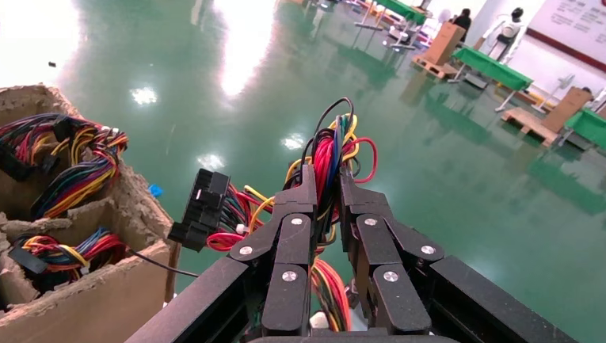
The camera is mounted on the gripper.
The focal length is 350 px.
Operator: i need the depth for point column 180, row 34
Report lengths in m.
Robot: It's roughly 3.196 meters from the lens.
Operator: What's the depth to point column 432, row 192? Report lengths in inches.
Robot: Roughly 111.3 inches from the viewpoint.
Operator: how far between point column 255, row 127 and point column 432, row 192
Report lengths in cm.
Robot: approx 152.9 centimeters
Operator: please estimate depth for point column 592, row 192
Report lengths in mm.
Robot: About 4358 millimeters from the camera.
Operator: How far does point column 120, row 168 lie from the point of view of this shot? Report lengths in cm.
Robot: Looks like 32.2 centimeters.
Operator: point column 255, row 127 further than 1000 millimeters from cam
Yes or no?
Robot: Yes.
